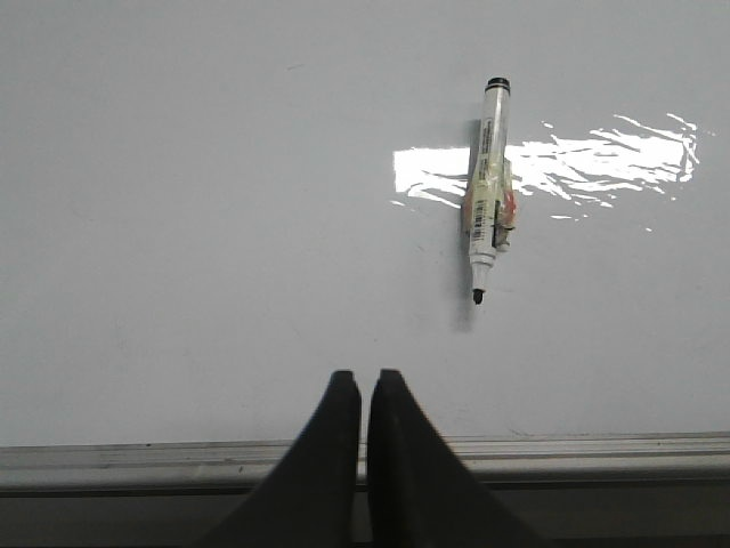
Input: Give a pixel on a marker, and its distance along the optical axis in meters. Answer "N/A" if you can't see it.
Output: 487,188, 0.31 meters
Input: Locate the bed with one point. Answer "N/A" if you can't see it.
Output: N/A
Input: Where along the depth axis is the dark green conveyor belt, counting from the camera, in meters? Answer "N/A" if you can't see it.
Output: N/A
